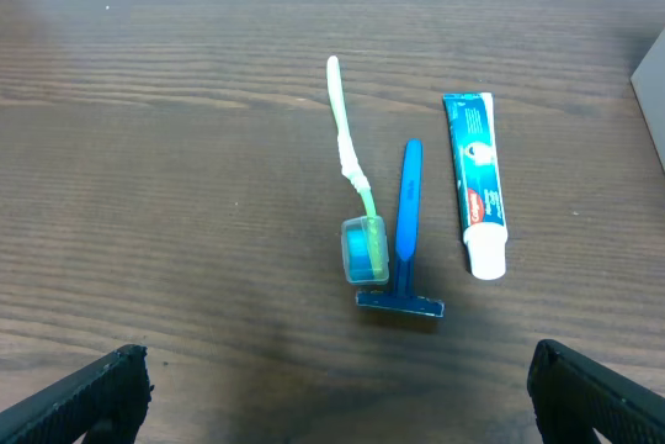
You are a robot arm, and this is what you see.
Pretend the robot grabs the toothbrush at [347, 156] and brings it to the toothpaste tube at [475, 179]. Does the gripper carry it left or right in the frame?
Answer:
right
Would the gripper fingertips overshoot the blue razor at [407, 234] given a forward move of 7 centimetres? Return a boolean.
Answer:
false
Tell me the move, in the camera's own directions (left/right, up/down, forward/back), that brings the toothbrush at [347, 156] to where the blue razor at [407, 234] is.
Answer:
right by 3.0 centimetres, down by 4.9 centimetres, back by 4.3 centimetres
